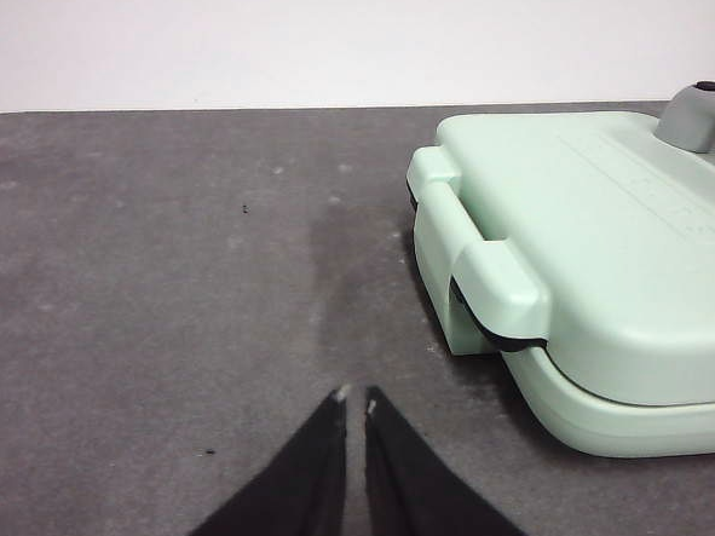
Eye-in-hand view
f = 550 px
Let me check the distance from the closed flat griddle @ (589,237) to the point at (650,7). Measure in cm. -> Approx. 60.1 cm
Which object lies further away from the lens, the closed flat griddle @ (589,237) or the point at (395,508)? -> The closed flat griddle @ (589,237)
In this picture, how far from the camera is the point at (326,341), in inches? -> Approx. 12.5 in
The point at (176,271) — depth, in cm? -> Approx. 37.5 cm
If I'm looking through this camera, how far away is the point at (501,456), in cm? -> Approx. 25.3 cm
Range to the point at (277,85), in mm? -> Approx. 681 mm
